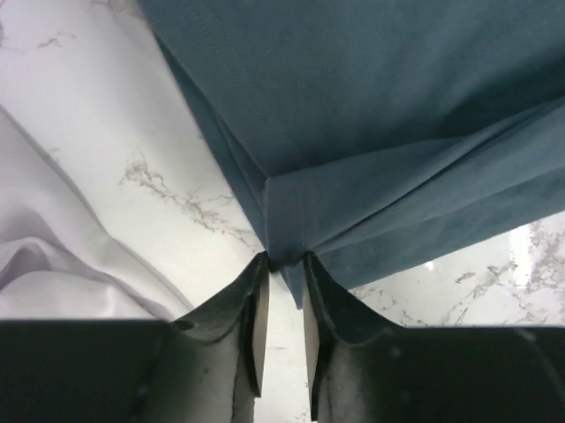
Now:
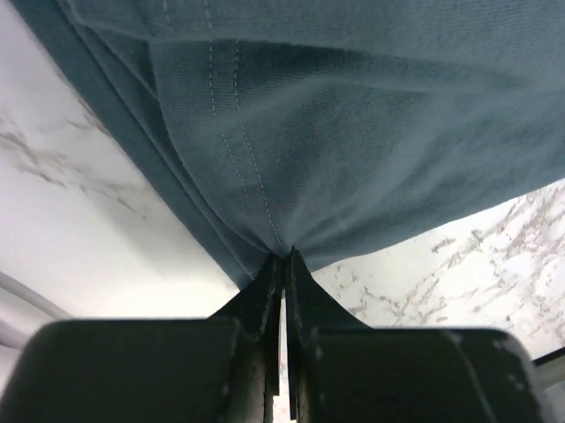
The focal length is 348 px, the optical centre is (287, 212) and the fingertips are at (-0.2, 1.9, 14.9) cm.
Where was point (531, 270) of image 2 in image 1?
[558, 306]
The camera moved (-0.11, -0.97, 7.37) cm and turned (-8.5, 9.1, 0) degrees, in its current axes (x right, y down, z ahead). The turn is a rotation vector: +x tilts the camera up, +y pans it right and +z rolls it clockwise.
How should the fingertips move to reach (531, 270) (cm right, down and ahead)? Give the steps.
Match in image 1: (558, 306)
Lens distortion: small
With the camera's turn undone = (558, 306) rotated by (8.5, -9.1, 0) degrees = (473, 246)
Parallax in x = 473 − 531 = -58 px
Pixels from centre = 473 − 287 = 186 px
Depth = (focal length × move right − pixels from centre × move ahead) / parallax = (348 × (-0.11) − 186 × 7.37) / (-58) = (-38.28 − 1370.82) / (-58) = -1409.1 / (-58) = 24.3 cm
Right of the camera ≈ 17.3 cm
Down from the camera ≈ 4.1 cm
Offset = (right, down, depth) − fingertips = (17.3, 4.1, 24.3) − (-0.2, 1.9, 14.9) = (17.5, 2.2, 9.4) cm
Between the fingers? no
